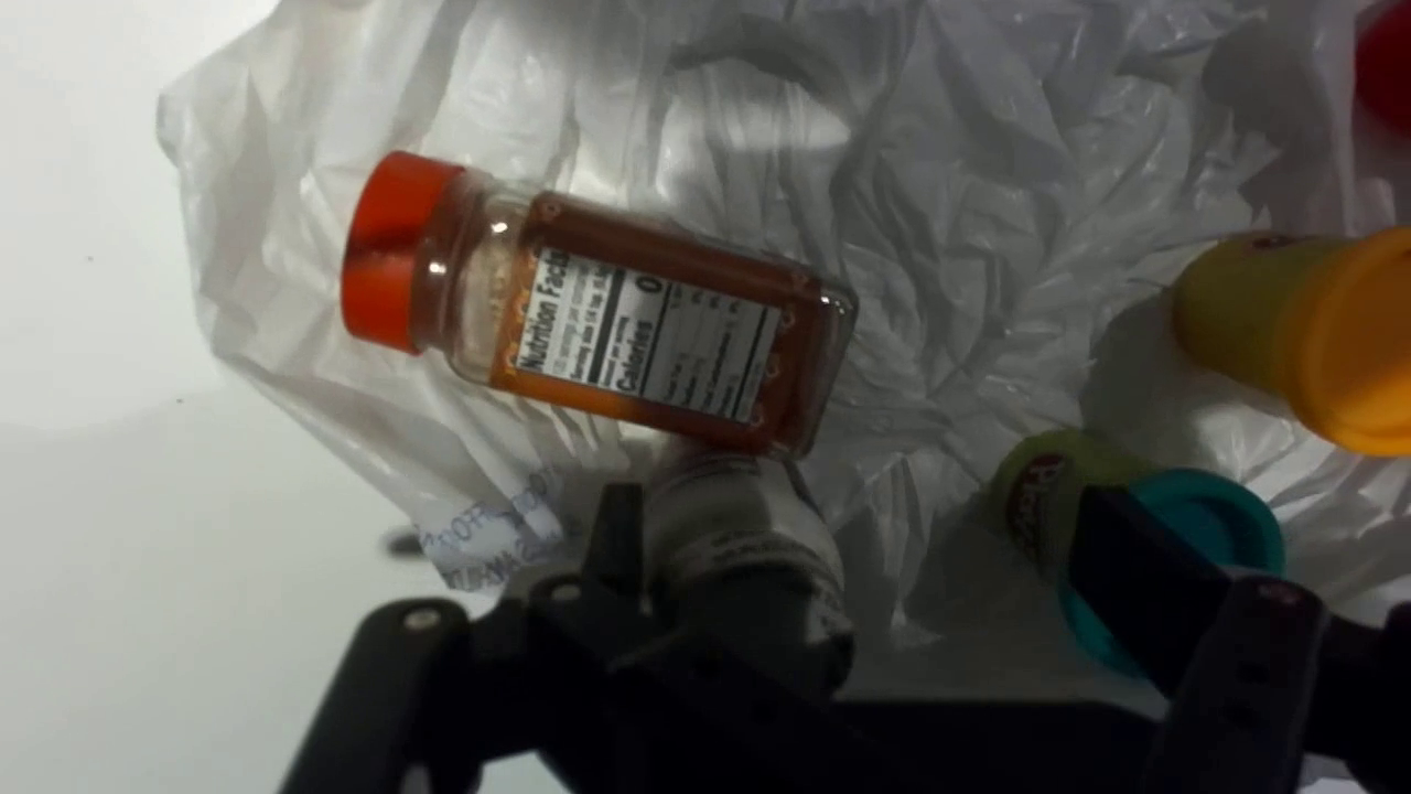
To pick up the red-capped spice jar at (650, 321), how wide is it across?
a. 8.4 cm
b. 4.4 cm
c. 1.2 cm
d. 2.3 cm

b

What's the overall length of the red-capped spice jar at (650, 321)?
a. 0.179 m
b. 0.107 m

b

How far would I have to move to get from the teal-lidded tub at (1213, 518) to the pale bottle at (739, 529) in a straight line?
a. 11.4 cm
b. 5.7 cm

a

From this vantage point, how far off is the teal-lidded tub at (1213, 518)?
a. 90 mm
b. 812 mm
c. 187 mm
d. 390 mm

c

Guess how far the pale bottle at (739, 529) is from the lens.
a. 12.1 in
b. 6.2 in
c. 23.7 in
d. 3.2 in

b

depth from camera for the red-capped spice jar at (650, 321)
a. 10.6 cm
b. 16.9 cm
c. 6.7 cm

b

